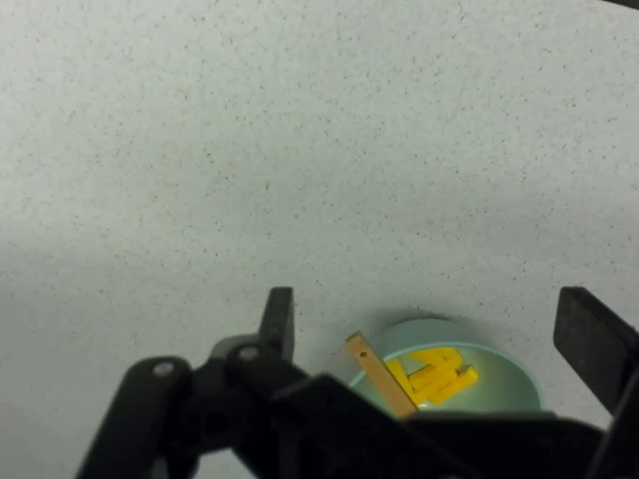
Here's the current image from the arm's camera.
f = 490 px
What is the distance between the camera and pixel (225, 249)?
Pixel (225, 249) sits about 16.1 inches away.
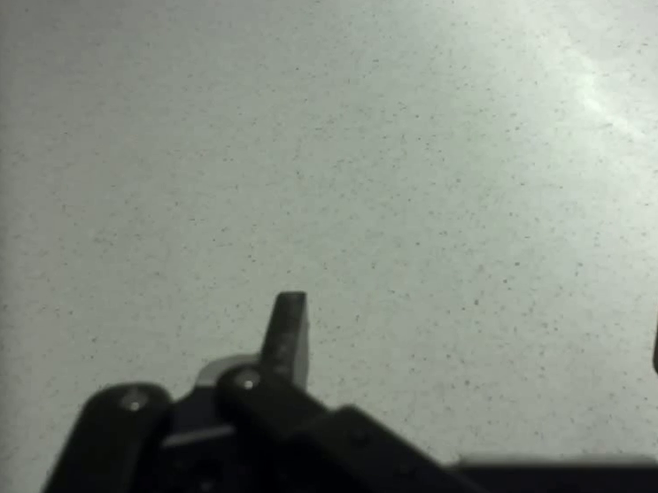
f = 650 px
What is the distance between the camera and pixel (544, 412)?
Pixel (544, 412) sits about 11.8 inches away.
